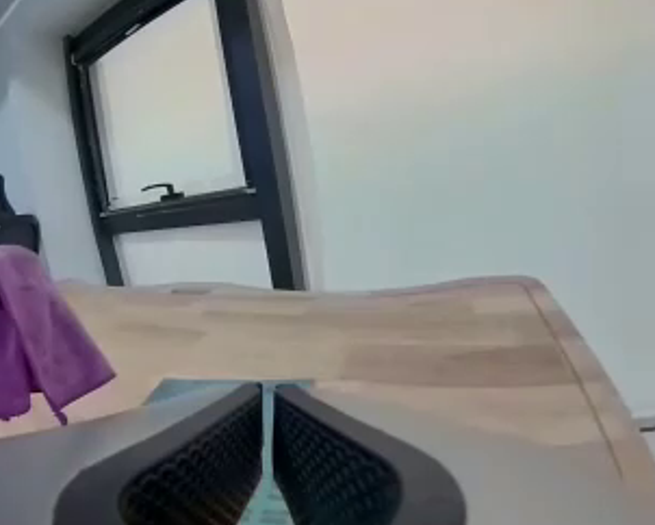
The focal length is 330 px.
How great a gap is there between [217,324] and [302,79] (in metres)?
0.742

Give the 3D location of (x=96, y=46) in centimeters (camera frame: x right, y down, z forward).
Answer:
(-92.4, -86.9, 95.1)

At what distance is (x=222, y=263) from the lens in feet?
3.684

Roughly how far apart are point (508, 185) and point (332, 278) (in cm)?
57.2

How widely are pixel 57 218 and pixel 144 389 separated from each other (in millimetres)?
1118

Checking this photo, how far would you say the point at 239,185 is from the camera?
1.028 m

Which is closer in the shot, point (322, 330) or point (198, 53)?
point (322, 330)

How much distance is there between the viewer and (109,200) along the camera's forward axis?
1.190m

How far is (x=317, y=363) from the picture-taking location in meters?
0.397

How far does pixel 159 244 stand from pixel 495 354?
1.194 m

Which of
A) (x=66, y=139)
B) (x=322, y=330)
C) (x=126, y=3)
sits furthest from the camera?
(x=66, y=139)

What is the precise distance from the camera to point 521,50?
0.697 metres

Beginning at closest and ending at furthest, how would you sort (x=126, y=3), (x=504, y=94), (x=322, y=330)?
(x=322, y=330)
(x=504, y=94)
(x=126, y=3)

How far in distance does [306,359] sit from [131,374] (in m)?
0.237

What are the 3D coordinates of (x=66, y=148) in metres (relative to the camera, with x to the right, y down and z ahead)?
(-1.072, -0.450, 1.038)

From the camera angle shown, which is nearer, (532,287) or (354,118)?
(532,287)

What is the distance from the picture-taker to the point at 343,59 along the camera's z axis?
0.825 m

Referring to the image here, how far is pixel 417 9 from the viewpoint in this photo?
2.388 feet

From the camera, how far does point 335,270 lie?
1034mm

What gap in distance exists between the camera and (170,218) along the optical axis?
1109 millimetres

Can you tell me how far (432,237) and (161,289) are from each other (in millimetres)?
730

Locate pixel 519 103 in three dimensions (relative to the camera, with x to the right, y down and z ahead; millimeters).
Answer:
(508, -390, 743)

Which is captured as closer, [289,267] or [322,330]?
[322,330]
